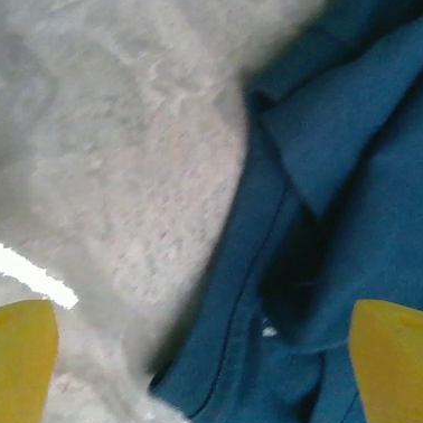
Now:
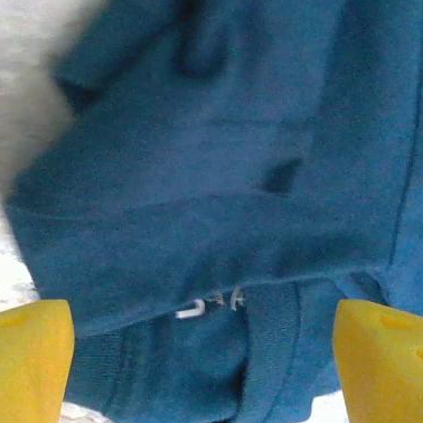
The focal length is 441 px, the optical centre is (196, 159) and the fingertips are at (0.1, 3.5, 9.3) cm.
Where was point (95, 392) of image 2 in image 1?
[193, 395]
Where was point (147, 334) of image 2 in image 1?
[243, 342]
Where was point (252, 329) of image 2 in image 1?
[326, 359]
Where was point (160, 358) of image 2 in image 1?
[249, 368]
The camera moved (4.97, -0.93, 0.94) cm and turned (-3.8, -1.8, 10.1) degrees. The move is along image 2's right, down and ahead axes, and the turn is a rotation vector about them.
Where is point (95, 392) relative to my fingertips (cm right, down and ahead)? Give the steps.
Same point in image 1: (193, 395)
Lens distortion: small
Without the rotation = (193, 395) rotated by (3.8, 1.8, -10.1) degrees = (244, 355)
Shift in x = 244 - 95 = 149 px
Pixels from centre = 244 - 196 = 48 px
Depth = (focal length × move right - pixels from centre × move ahead) / shift = (441 × 4.97 - 48 × 0.94) / 149 = (2191.77 - 45.12) / 149 = 2146.65 / 149 = 14.4 cm
Right of the camera = (x - centre x) × depth / focal length = (95 - 196) × 14.4 / 441 = -3.3 cm
Down from the camera = (y - centre y) × depth / focal length = (392 - 159) × 14.4 / 441 = 7.6 cm
Offset = (right, down, depth) - fingertips = (-3.3, 7.6, 14.4) - (0.1, 3.5, 9.3) = (-3.4, 4.1, 5.1) cm
Between the fingers? no
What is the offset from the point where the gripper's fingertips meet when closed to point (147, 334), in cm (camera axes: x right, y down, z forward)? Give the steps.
Same point in image 1: (243, 342)
Lens distortion: small
Without the rotation = (243, 342) rotated by (3.8, 1.8, -10.1) degrees = (284, 298)
Shift in x = 284 - 147 = 137 px
Pixels from centre = 284 - 196 = 88 px
Depth = (focal length × move right - pixels from centre × move ahead) / shift = (441 × 4.97 - 88 × 0.94) / 137 = (2191.77 - 82.72) / 137 = 2109.05 / 137 = 15.4 cm
Right of the camera = (x - centre x) × depth / focal length = (147 - 196) × 15.4 / 441 = -1.7 cm
Down from the camera = (y - centre y) × depth / focal length = (334 - 159) × 15.4 / 441 = 6.1 cm
Offset = (right, down, depth) - fingertips = (-1.7, 6.1, 15.4) - (0.1, 3.5, 9.3) = (-1.8, 2.6, 6.1) cm
Between the fingers? no
